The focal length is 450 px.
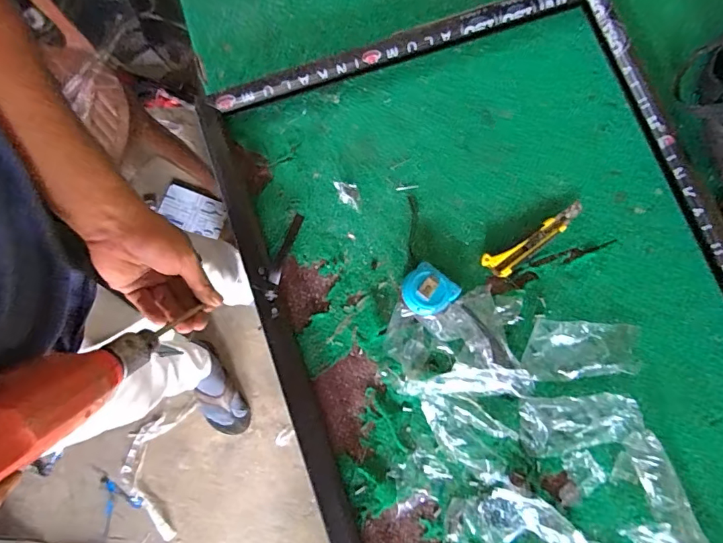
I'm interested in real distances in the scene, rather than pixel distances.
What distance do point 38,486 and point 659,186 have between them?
155.2cm

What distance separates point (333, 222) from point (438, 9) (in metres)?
0.410

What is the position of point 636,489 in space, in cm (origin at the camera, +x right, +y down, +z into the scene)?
(37.1, 29.3, 61.0)

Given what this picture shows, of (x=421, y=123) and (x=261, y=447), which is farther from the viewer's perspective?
(x=261, y=447)

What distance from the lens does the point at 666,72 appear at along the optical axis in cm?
72.8

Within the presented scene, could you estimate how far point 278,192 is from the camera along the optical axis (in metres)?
0.682

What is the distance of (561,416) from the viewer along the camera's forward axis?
620mm

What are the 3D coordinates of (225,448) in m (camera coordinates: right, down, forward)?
(-0.373, 0.487, 1.244)

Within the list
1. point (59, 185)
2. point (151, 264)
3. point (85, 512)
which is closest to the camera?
point (59, 185)

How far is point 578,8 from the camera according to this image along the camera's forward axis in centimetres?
71.9

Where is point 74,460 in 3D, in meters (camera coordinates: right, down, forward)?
(-0.771, 0.507, 1.215)

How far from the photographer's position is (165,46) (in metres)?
1.434

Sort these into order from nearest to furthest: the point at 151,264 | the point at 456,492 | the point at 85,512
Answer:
the point at 151,264 < the point at 456,492 < the point at 85,512

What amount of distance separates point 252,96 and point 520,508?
26.48 inches

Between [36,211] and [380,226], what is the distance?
0.426 metres

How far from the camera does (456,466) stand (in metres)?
0.610

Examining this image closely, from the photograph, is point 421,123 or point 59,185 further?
point 421,123

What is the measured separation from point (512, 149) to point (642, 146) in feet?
0.669

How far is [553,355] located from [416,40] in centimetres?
50.5

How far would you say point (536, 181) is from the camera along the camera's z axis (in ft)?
2.275

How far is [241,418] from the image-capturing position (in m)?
1.232

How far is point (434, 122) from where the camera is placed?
71.3 cm

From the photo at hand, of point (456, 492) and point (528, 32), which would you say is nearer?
point (456, 492)
